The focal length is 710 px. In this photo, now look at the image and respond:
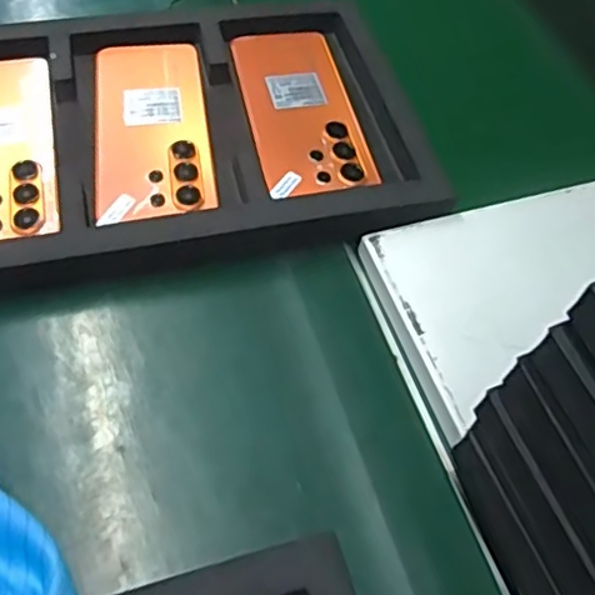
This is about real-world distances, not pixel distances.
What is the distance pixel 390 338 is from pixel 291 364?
2.56 inches

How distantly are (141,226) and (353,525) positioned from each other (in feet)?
0.652

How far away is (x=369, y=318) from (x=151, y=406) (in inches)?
5.57

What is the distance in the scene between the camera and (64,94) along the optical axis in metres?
0.488

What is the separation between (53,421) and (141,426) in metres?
0.047

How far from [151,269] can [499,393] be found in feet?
0.683

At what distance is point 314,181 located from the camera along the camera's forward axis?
0.468 meters

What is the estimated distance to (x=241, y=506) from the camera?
0.384m

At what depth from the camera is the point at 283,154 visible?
0.479 metres

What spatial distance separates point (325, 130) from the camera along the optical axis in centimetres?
49.2

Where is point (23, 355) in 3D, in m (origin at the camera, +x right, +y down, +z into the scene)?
(-0.156, 0.030, 0.404)

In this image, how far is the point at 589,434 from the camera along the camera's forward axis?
0.295 metres

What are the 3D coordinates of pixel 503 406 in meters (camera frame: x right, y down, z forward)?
(0.091, 0.045, 0.342)

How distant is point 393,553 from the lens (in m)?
0.385

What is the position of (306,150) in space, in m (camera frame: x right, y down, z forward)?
(0.005, -0.104, 0.482)

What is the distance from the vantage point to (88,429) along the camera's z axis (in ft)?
1.285

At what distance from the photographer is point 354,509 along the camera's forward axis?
1.288 feet
